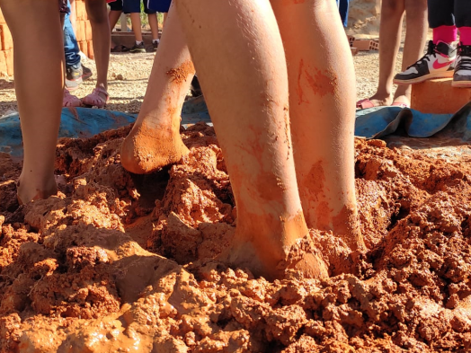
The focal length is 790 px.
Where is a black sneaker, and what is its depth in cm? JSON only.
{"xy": [430, 65], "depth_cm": 220.9}
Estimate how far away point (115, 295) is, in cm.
103.5
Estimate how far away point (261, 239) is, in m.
1.033
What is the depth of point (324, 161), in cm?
114.0
